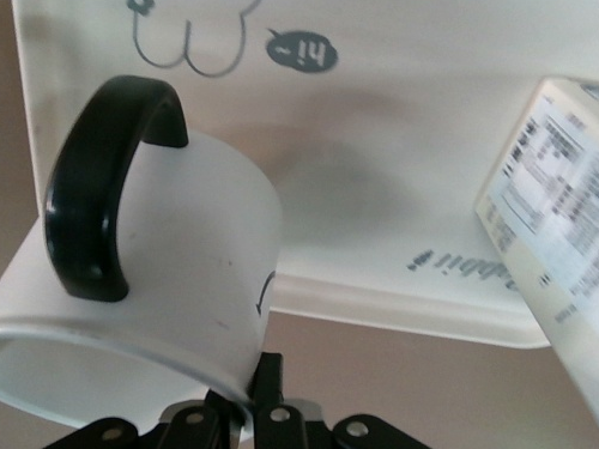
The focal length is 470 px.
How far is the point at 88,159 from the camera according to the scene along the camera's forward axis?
0.10m

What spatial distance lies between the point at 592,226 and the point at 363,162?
0.299 ft

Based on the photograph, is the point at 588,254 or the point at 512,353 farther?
the point at 512,353

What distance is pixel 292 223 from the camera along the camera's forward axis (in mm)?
233

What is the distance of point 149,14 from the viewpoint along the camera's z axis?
0.543ft

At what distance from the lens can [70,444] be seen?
0.344 feet

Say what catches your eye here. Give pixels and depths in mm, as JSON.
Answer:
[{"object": "milk", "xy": [587, 260], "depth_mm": 160}, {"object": "white cup", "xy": [182, 260], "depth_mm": 130}, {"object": "tray", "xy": [431, 92], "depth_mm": 189}]

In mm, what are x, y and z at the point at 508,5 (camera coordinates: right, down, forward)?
(75, -79, 166)

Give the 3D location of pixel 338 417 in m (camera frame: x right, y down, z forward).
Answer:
(0.030, 0.148, 0.365)

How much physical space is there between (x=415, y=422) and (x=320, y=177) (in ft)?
0.81

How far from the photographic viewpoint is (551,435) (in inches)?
15.19

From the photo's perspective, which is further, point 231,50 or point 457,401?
point 457,401

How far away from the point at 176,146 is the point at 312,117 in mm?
66

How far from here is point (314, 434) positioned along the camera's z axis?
0.12 m

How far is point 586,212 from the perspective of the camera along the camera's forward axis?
0.526ft

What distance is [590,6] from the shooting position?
0.548 ft

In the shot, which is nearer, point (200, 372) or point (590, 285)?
point (200, 372)

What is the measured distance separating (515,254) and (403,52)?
9.5cm
